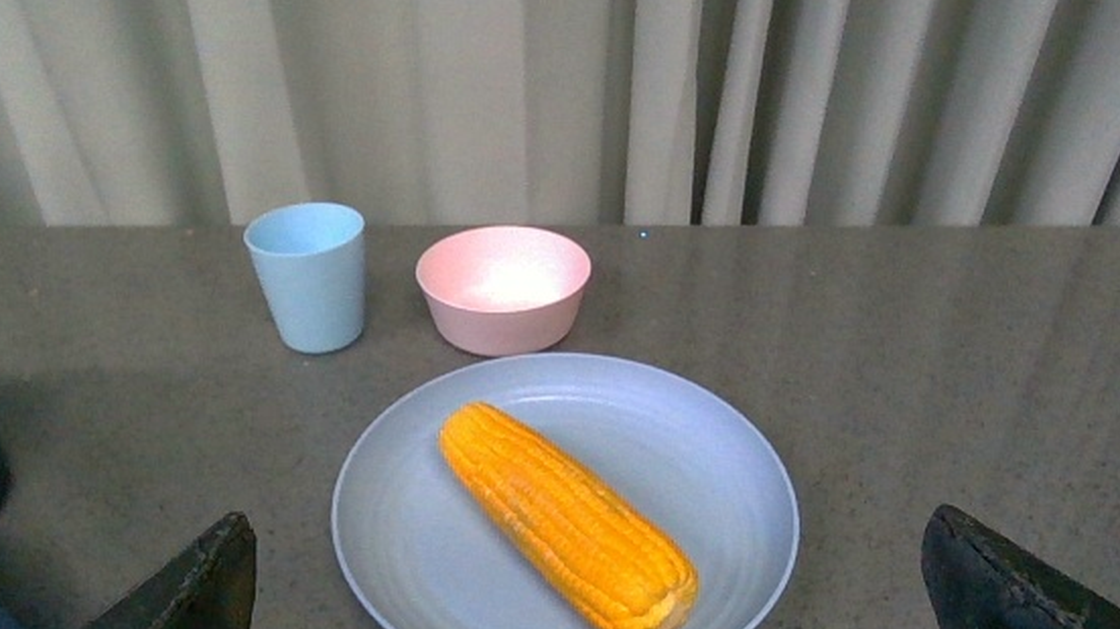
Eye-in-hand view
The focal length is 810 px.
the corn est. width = 48 millimetres
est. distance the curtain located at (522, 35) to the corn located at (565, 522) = 396 millimetres
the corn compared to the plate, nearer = the corn
